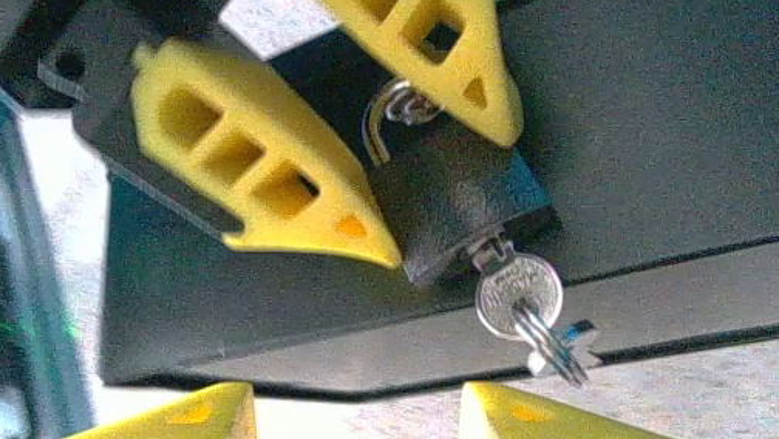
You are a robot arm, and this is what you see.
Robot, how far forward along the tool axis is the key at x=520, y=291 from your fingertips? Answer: ~2.7 cm
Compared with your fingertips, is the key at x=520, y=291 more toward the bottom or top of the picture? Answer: Top
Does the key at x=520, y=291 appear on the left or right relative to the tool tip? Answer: Right
